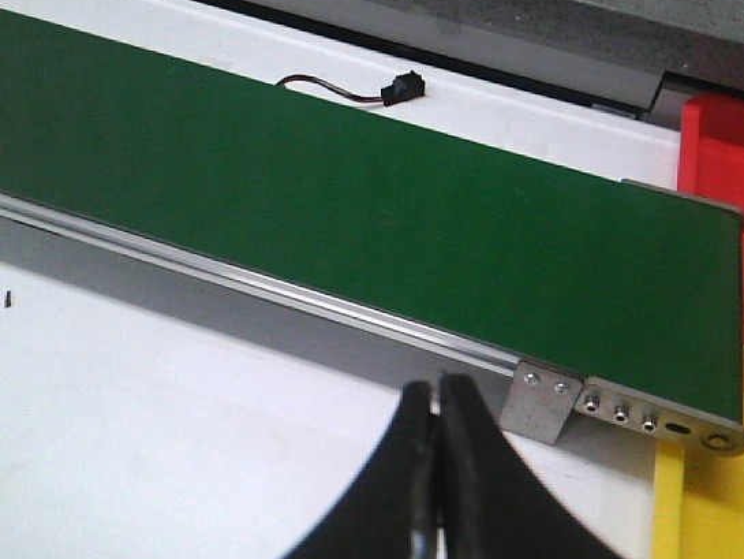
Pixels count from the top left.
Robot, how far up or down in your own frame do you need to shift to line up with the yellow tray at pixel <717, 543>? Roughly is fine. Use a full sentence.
In gripper coordinates, the vertical delta from the gripper's pointing axis to the yellow tray at pixel <717, 543> is 20 centimetres down.

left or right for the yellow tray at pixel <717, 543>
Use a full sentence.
For alignment with the yellow tray at pixel <717, 543>, the direction of travel is right.

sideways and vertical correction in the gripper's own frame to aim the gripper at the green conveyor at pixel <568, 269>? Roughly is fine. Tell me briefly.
The gripper should go 7 centimetres right and 7 centimetres down.

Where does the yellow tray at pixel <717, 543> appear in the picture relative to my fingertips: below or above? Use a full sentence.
The yellow tray at pixel <717, 543> appears below the fingertips in the picture.

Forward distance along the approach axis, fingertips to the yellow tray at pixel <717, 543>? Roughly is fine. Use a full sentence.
The forward offset of the yellow tray at pixel <717, 543> from the gripper's fingertips along the gripper's axis is 18 centimetres.

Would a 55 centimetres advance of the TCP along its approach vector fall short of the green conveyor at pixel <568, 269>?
no

